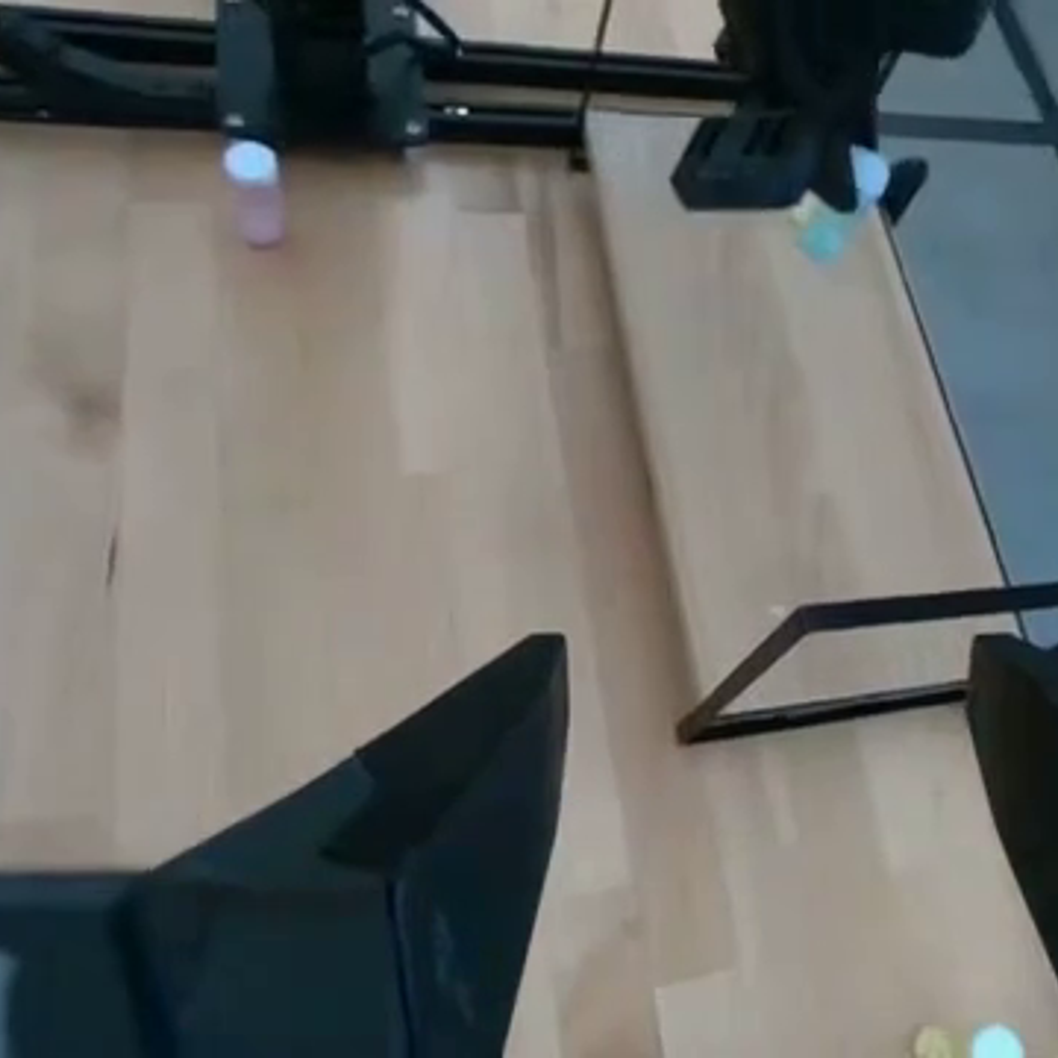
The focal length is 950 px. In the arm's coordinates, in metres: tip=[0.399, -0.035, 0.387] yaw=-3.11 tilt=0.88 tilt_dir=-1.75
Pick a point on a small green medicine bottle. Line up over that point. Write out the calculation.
Small green medicine bottle: pixel (830, 227)
Going straight down, the gripper lands at: (491, 939)
Offset right in the picture ≈ 0.139 m
Offset up in the picture ≈ 0.340 m
Picture right, in the arm's axes = (cos(yaw), sin(yaw)) = (cos(-3.11), sin(-3.11)) = (-1.000, -0.032)
Picture up, in the arm's axes = (-sin(yaw), cos(yaw)) = (0.032, -1.000)
Move = offset right × picture right + offset up × picture up = 0.139 × (-1.000, -0.032) + 0.340 × (0.032, -1.000) = (-0.128, -0.344) m
New position = tip + move = (0.399, -0.035) + (-0.128, -0.344) = (0.271, -0.379) m
Distance to move = √((-0.128)² + (-0.344)²) = 0.367 m
Lined up before the move (within 0.02 m)? 0.367 ≥ 0.02, so no
